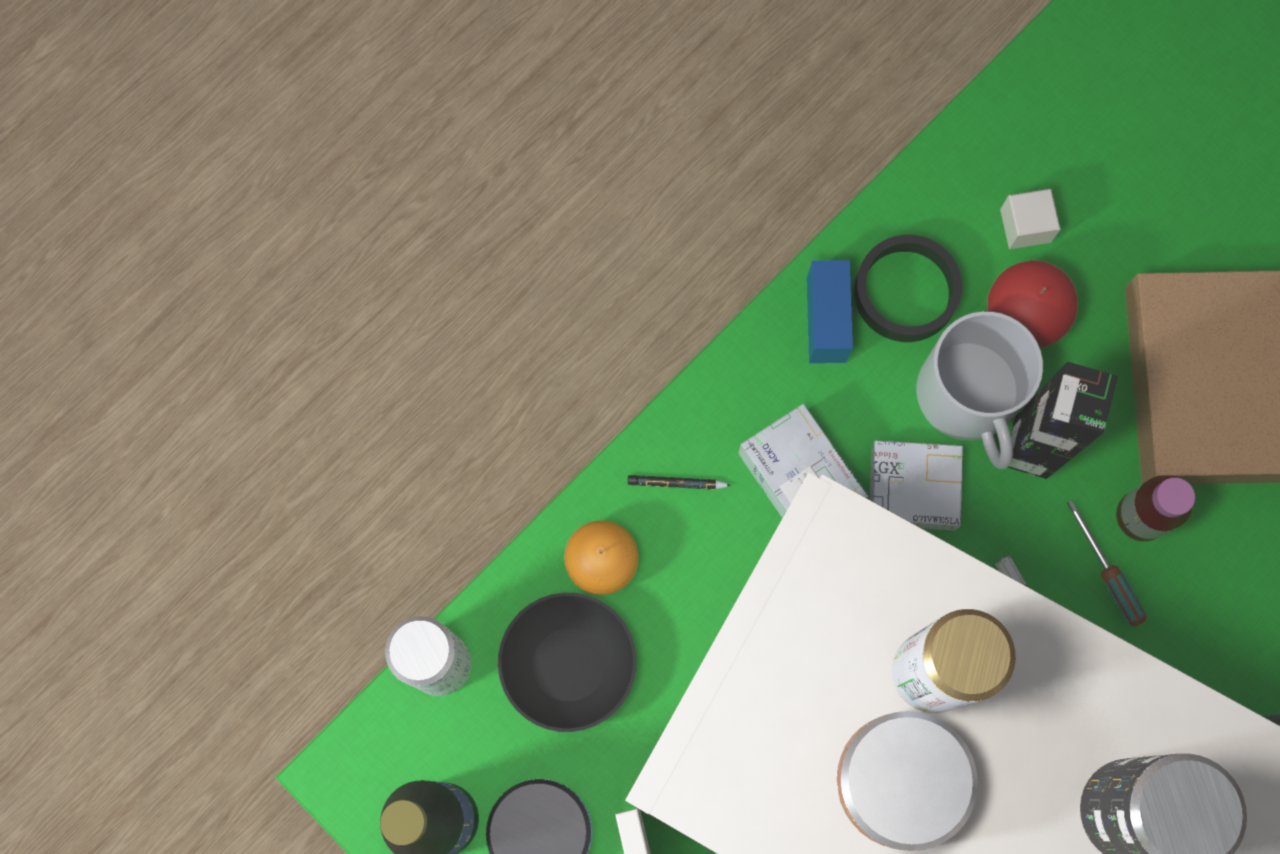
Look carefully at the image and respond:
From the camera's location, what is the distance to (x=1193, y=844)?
93.5cm

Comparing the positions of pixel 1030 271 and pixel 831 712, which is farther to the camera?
pixel 1030 271

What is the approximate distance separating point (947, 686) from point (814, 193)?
144.2 centimetres

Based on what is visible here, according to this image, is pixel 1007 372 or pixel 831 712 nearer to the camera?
pixel 831 712

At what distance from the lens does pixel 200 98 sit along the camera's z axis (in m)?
2.341

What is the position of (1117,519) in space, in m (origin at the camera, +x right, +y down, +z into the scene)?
(0.408, 0.079, 1.420)

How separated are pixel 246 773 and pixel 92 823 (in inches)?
8.02

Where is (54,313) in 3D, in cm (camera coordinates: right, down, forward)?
(-80.2, -15.5, 227.2)

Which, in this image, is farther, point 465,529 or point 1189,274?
point 465,529

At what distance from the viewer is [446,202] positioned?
2305 millimetres

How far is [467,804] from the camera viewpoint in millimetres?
1306

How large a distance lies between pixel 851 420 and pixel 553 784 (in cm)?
40.2

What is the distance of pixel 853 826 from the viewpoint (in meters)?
1.057

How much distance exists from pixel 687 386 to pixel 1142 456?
395mm

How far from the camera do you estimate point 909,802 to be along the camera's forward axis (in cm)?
102.6

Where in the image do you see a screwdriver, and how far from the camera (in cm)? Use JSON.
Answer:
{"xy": [1113, 578], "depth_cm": 139.4}

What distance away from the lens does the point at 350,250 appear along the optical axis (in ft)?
7.513

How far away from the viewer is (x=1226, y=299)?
4.661 ft
